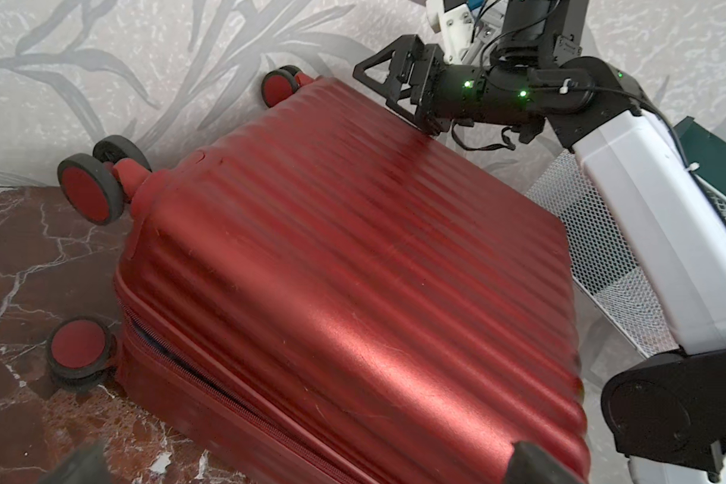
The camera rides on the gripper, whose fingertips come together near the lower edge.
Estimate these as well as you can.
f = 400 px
1. how much to nudge the hand left or right for the suitcase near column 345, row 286
Answer in cm.
2.9 to the right
2. Along the direction of approach, how far does the suitcase lie ahead of the tips, in cm? Digits only.
18.6
